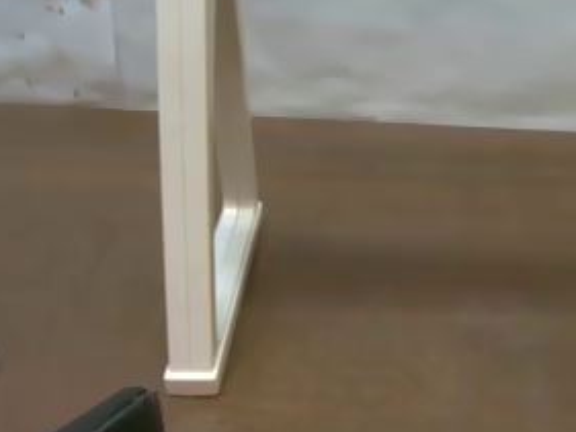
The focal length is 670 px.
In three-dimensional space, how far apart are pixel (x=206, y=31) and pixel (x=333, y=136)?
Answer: about 12.4 inches
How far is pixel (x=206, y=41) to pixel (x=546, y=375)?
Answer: about 9.5 inches
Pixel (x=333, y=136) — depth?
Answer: about 23.7 inches
